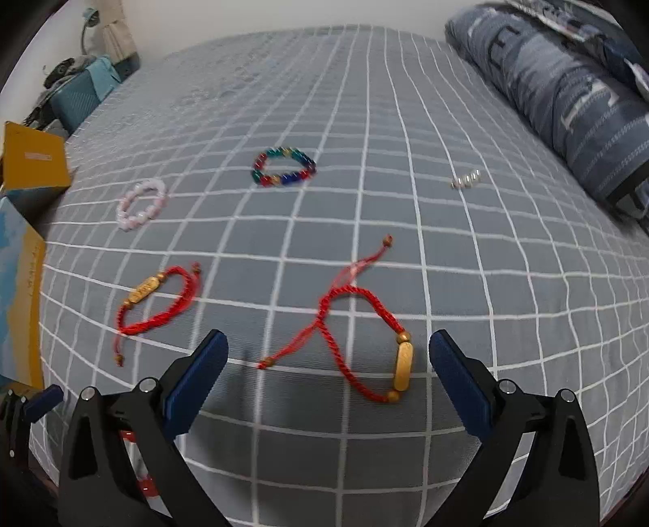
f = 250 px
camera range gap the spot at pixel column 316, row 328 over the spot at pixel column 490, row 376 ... 8 centimetres
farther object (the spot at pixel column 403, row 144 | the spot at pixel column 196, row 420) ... the spot at pixel column 403, row 144
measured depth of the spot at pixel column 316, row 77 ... 42 centimetres
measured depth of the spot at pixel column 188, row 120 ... 33 centimetres
